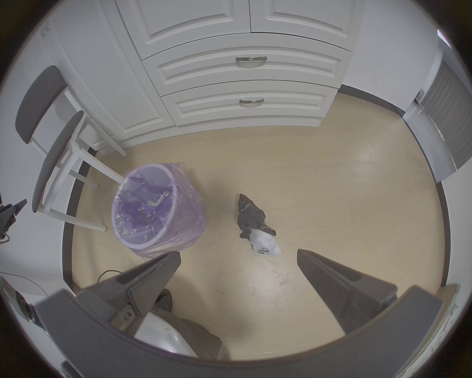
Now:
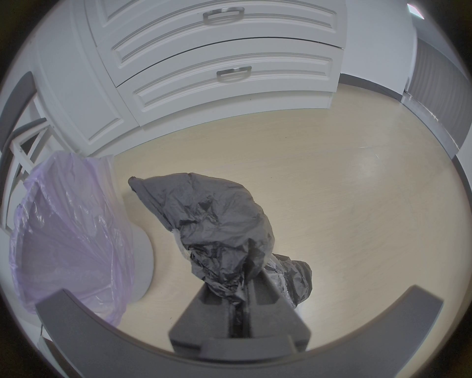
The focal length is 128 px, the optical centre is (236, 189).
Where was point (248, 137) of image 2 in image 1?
[254, 148]
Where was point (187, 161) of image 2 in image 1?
[216, 160]
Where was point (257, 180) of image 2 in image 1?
[256, 178]
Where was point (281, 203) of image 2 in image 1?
[266, 192]
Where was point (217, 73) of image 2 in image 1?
[240, 101]
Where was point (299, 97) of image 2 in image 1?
[295, 119]
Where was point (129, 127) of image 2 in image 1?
[166, 125]
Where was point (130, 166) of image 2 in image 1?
[167, 154]
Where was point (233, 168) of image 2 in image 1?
[244, 169]
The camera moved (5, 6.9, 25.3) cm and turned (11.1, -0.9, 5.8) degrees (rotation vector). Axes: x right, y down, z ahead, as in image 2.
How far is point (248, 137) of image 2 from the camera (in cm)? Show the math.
In image 1: (254, 148)
Lens distortion: small
Without the rotation = (254, 148) rotated by (-11.1, 0.9, -5.8) degrees = (252, 172)
Parallax in y = 172 − 137 = 35 px
Pixels from centre = 172 − 189 = -17 px
Depth = (focal length × move down − pixels from centre × move ahead) / parallax = (128 × 6.9 − (-17) × 25.3) / 35 = (883.2 − (-430.1)) / 35 = 1313.3 / 35 = 37.5 cm
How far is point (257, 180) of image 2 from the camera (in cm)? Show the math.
In image 1: (256, 178)
Lens distortion: small
Without the rotation = (256, 178) rotated by (-11.1, 0.9, -5.8) degrees = (258, 201)
Parallax in y = 201 − 180 = 21 px
Pixels from centre = 201 − 189 = 12 px
Depth = (focal length × move down − pixels from centre × move ahead) / parallax = (128 × 6.9 − 12 × 25.3) / 21 = (883.2 − 303.6) / 21 = 579.6 / 21 = 27.6 cm
